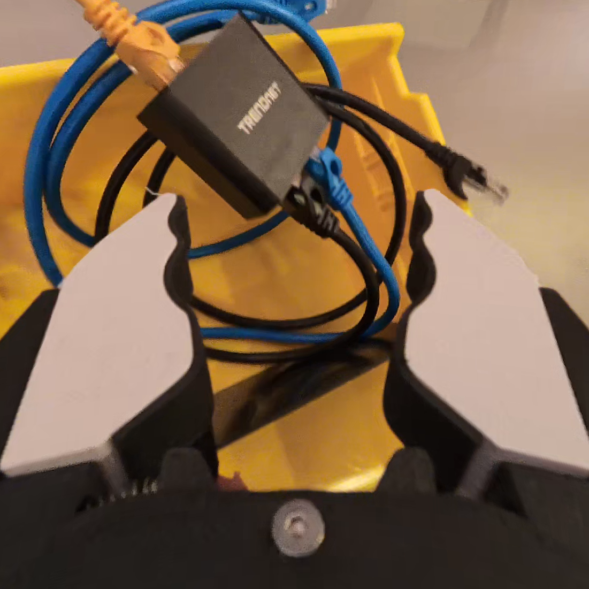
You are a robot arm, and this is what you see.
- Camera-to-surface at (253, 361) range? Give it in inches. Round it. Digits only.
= 9
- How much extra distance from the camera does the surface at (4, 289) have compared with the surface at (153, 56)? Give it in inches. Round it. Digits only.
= 4
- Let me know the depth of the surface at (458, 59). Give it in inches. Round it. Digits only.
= 13
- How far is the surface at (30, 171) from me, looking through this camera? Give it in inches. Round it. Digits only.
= 6
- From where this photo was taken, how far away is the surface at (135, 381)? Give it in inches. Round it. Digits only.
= 3
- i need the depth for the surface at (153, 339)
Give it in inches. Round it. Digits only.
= 3
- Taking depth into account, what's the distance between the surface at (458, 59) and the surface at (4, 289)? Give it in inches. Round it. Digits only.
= 14
